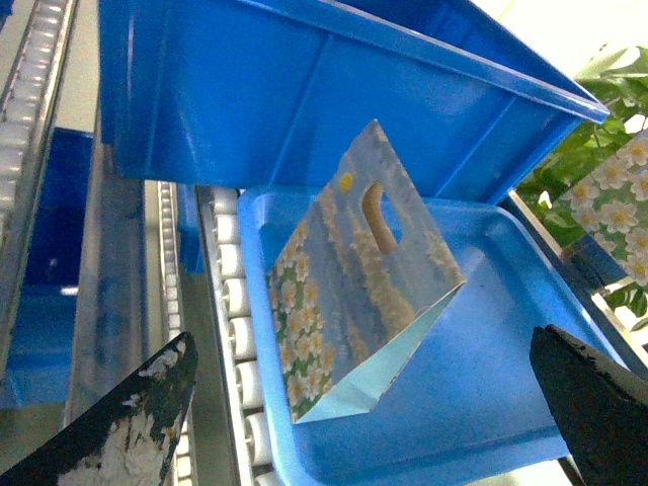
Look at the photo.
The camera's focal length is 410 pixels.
> Is the flower gift bag located at x=354, y=295 at a shallower depth than point x=94, y=212? Return a boolean.
true
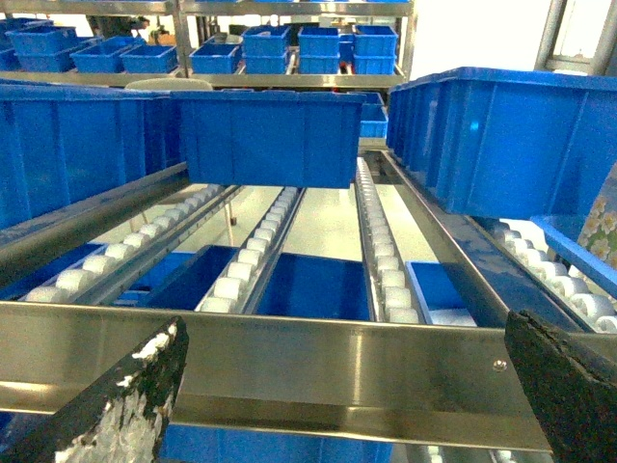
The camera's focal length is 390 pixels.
> Is point x=18, y=314 at a shallower depth than the conveyor rollers located at x=240, y=271? Return a boolean.
true
